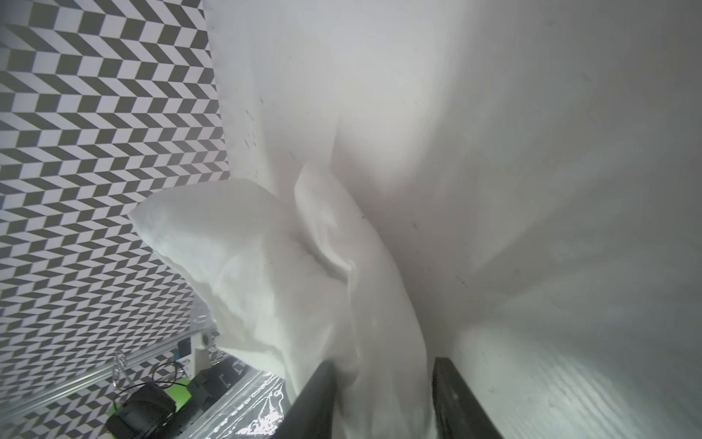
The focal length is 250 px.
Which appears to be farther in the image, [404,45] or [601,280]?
[404,45]

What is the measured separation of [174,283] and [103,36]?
60.3 cm

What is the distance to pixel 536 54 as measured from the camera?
2.44 inches

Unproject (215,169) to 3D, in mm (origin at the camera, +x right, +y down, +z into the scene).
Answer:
(-319, -114, 557)

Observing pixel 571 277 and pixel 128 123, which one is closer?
pixel 571 277

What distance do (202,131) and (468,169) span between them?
54.8 centimetres

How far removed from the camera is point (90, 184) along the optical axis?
44.3cm

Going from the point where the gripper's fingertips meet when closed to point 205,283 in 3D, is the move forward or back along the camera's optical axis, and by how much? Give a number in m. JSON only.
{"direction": "forward", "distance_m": 0.052}

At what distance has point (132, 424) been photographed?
1.348 ft

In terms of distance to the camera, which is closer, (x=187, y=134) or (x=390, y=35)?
(x=390, y=35)

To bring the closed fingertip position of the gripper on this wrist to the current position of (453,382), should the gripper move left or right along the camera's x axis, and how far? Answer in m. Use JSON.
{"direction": "right", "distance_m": 0.025}

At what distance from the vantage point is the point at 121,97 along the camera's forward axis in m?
0.385

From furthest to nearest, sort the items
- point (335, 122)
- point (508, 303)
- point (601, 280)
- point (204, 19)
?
point (204, 19), point (335, 122), point (508, 303), point (601, 280)

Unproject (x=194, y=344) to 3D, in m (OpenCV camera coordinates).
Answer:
(-0.299, 0.208, 0.452)

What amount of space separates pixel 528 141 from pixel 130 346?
3.889 feet

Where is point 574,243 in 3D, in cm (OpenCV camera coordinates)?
(6.0, 0.5, 6.7)

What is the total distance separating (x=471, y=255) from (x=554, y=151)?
0.042m

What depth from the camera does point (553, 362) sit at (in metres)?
0.080

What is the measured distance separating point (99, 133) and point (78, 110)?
0.039 meters

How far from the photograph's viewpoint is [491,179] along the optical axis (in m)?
0.079

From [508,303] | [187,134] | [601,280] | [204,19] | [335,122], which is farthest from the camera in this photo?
[187,134]

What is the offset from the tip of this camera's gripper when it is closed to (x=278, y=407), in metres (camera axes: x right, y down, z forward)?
(-0.159, 0.286, 0.389)

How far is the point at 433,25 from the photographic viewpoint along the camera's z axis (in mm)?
79

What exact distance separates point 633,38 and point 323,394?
0.358 ft

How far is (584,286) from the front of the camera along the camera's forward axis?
0.223ft

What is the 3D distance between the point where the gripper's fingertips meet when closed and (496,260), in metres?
0.059

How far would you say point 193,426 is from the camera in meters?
0.414
